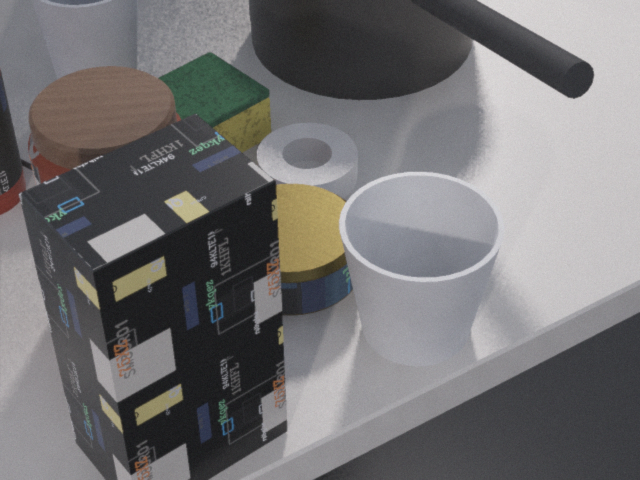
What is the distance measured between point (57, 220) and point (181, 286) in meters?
0.060

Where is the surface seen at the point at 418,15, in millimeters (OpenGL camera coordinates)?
(66, 150, -837)

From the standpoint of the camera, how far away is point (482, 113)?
864 millimetres

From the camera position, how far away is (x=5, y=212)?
79.3cm

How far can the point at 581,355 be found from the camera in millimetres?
1884

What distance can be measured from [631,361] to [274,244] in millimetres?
1405

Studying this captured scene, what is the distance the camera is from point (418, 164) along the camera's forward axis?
0.824 m

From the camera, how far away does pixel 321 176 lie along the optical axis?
2.580 ft

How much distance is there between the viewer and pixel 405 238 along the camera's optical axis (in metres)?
0.715

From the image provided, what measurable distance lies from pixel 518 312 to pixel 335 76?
235 mm

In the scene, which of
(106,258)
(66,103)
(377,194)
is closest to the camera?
(106,258)

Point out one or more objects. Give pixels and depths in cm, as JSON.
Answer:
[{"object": "box", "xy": [164, 303], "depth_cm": 54.2}]

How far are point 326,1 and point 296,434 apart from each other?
309 millimetres

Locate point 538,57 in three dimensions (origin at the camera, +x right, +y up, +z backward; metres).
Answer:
(0.124, 0.103, -0.709)

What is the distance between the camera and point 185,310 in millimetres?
553

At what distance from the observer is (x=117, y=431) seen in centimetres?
57.9

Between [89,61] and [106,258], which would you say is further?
[89,61]

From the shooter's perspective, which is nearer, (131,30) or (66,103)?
(66,103)
